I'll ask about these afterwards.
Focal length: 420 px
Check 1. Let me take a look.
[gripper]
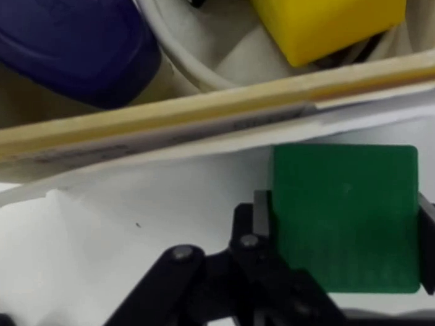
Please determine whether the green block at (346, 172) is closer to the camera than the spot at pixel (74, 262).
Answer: yes
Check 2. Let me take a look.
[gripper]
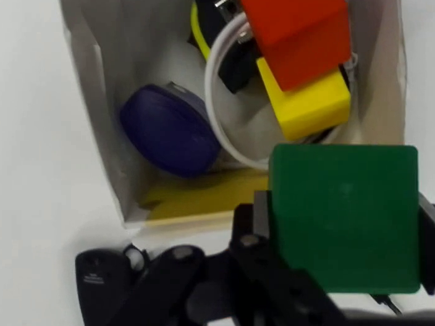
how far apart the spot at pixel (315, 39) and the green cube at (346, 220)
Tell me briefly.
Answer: 13.0 centimeters or so.
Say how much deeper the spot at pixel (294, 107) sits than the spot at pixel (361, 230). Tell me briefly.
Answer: 13.4 centimeters farther.
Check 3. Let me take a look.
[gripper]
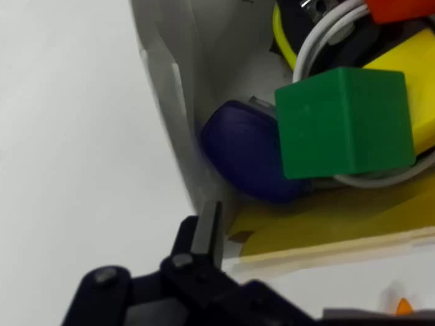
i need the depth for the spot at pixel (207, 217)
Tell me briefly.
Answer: 14.4 centimeters from the camera.
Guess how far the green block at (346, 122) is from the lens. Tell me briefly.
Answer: 19.0 centimeters.
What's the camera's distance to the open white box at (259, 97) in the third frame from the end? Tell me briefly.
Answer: I'd estimate 9.4 centimeters.
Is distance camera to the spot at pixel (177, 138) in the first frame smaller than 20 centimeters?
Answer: yes
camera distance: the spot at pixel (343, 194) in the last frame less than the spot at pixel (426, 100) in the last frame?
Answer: no
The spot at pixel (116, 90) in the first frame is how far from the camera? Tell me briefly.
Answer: It's about 14.0 centimeters away.
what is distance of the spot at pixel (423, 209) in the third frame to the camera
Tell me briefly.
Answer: Its depth is about 22.3 centimeters.
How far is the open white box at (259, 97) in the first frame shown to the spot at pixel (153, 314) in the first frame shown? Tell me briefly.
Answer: Around 5.3 centimeters, point to point.
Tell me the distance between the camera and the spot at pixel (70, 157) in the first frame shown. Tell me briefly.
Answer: Close to 11.5 centimeters.
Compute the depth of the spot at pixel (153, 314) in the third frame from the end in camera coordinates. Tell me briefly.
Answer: It's 9.5 centimeters away.
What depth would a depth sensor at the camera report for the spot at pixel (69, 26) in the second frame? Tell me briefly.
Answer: Around 24.6 centimeters.
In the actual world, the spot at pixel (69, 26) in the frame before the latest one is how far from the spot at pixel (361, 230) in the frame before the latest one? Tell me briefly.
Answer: About 19.6 centimeters.
